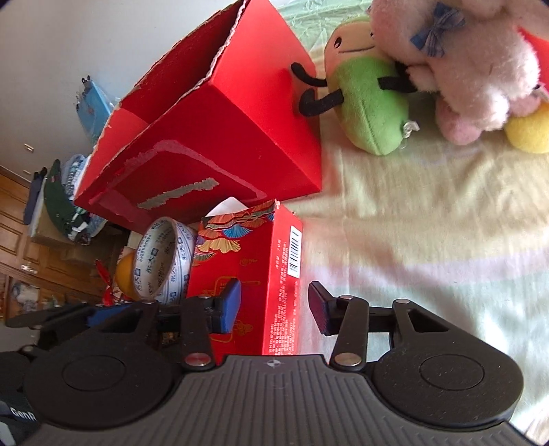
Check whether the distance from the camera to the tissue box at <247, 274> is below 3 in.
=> No
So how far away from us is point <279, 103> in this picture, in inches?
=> 6.8 in
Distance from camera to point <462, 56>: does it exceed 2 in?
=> Yes
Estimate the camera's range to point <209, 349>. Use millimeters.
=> 60 mm
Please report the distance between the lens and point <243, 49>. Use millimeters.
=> 141 mm
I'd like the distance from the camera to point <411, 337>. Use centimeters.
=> 6.0 cm
